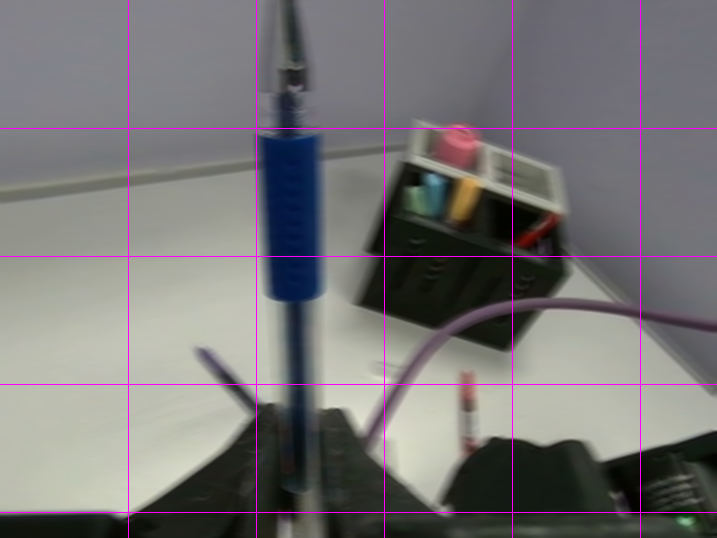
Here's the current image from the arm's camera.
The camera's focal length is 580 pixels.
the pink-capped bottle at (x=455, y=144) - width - 1.6 inches
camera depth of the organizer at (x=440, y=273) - 23.4 inches
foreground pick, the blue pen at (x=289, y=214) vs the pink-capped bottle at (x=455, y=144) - the blue pen
